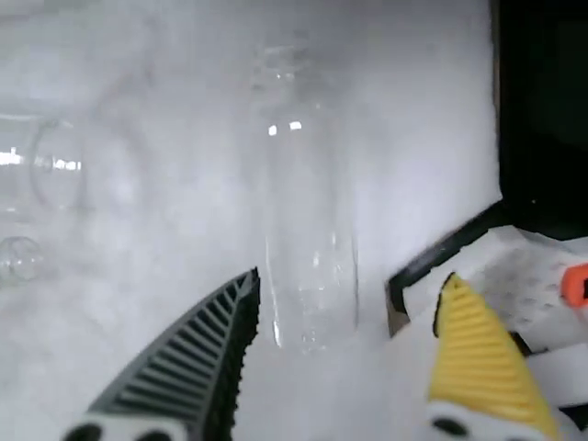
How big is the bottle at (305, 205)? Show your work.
True size ≈ 15.2 cm
Edge pixels: (296, 38), (313, 351)
Size in the image = sqrt((313 - 296)^2 + (351 - 38)^2) = 313 px
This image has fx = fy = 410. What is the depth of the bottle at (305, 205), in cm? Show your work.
Depth = focal length * true size / size in the image = 410 * 15.2 / 313 = 19.9 cm
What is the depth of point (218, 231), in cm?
19.6
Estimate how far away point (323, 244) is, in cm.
19.7
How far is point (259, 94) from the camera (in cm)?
17.3
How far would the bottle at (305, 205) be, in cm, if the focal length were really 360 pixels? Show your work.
Depth = focal length * true size / size in the image = 360 * 15.2 / 313 = 17.5 cm
